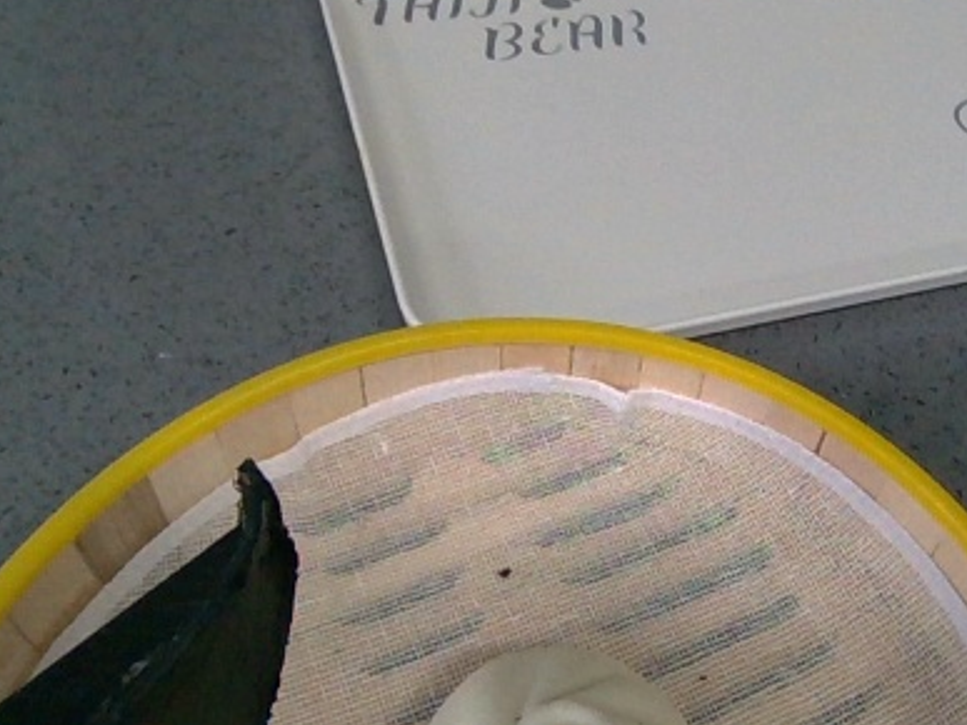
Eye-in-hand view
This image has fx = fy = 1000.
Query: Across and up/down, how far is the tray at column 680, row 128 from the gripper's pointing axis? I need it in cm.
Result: 2.0 to the right; 6.3 down
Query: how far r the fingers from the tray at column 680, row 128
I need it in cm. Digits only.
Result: 33.1
